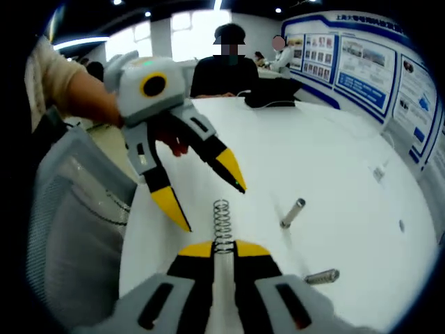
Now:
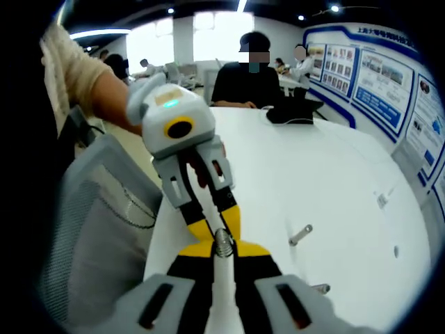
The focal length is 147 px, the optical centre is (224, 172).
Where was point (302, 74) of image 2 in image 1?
[283, 65]
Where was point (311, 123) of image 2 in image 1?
[292, 105]
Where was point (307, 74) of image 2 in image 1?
[287, 65]
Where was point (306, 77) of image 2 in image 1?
[286, 68]
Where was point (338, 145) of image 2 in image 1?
[323, 123]
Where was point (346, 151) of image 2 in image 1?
[332, 129]
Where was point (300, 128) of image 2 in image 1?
[282, 110]
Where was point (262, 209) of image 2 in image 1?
hidden
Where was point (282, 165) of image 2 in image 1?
[264, 144]
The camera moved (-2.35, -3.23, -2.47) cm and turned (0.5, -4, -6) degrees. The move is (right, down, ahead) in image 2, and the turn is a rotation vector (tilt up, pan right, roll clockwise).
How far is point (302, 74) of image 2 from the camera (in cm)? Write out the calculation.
In image 1: (283, 65)
Lens distortion: too large to triangulate
Depth ~ 172.3 cm
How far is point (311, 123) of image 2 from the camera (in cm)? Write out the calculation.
In image 1: (292, 105)
Lens distortion: too large to triangulate
Depth ~ 54.6 cm
